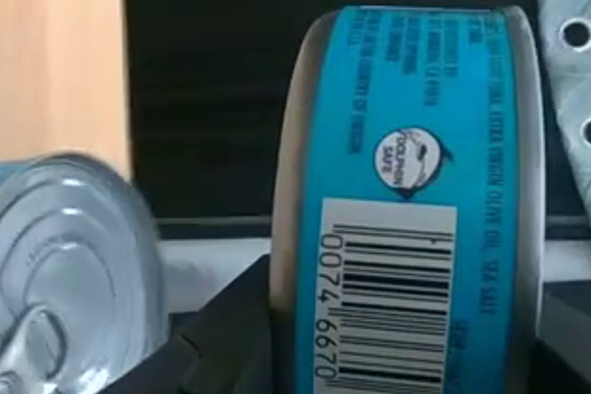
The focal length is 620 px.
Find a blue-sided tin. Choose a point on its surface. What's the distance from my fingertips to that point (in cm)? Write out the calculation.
Where the fingertips would meet: at (384, 285), depth ≈ 10.9 cm
Blue-sided tin: at (408, 188), depth ≈ 7.9 cm
Forward = object depth - fingertip depth = 7.9 - 10.9 = -3.0 cm
Right of the fingertips ≈ 0.0 cm
Down from the fingertips ≈ -1.7 cm
Distance = sqrt(forward^2 + right^2 + down^2) = sqrt((-3.0)^2 + 0.0^2 + (-1.7)^2) = 3.4 cm
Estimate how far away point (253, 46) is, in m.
1.15
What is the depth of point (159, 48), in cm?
120.1
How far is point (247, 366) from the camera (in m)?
0.07
